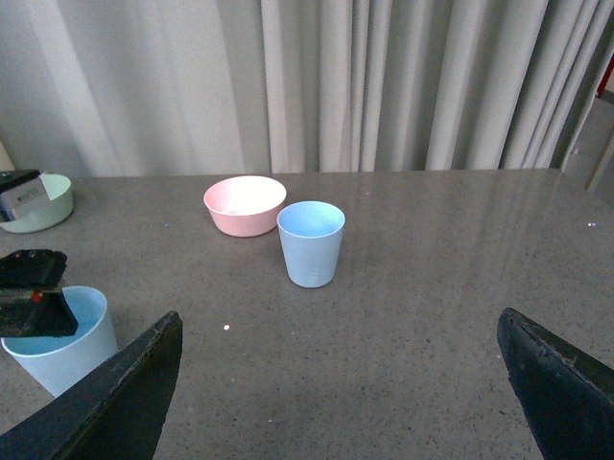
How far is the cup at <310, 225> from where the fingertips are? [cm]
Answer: 37.4 cm.
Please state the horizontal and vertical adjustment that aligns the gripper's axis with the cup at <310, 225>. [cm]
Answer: 0.5 cm left; 15.8 cm down.
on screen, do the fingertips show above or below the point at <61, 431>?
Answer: Above.
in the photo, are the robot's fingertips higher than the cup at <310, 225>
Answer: No.
